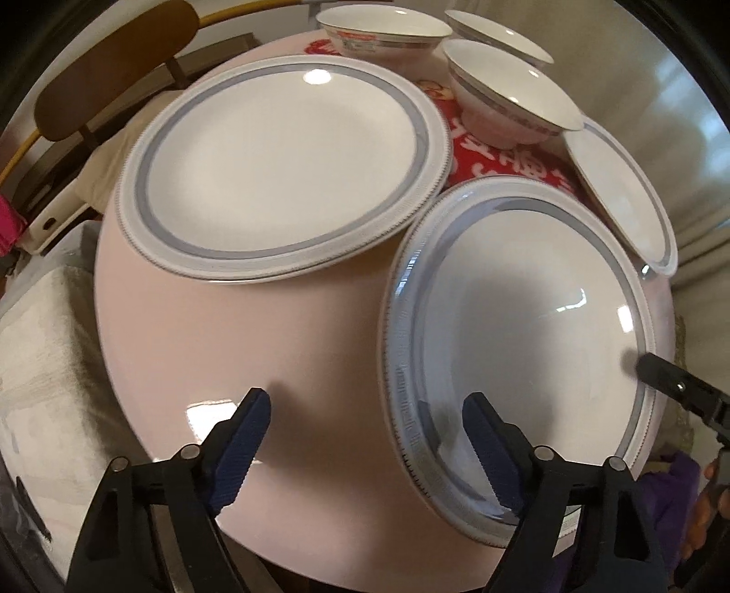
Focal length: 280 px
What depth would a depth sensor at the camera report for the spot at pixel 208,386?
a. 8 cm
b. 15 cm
b. 15 cm
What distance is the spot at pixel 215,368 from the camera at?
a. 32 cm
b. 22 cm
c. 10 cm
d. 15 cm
d. 15 cm
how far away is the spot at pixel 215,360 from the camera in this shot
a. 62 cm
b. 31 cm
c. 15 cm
c. 15 cm
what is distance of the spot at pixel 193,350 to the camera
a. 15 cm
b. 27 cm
a. 15 cm
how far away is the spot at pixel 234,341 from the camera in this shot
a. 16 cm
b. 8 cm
a. 16 cm
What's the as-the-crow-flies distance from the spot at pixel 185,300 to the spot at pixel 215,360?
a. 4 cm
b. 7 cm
a. 4 cm
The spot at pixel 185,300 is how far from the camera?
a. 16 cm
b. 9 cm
a. 16 cm
